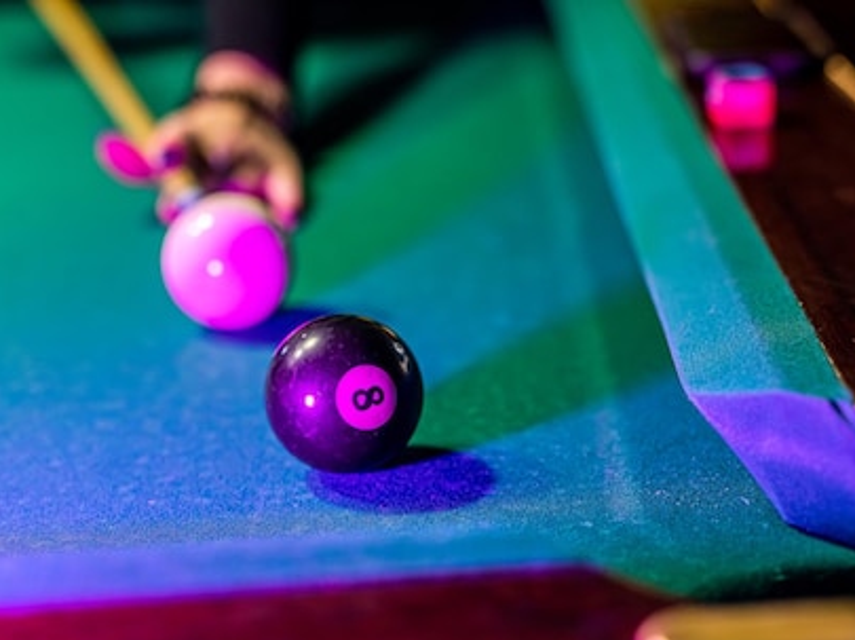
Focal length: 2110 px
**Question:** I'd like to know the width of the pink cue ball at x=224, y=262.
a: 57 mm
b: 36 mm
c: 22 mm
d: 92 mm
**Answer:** a

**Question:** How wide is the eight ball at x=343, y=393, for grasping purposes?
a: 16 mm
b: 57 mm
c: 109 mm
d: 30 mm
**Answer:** b

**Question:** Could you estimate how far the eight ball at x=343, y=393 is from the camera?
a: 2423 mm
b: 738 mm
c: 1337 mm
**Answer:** b

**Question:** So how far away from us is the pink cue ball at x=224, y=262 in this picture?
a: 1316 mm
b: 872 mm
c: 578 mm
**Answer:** b

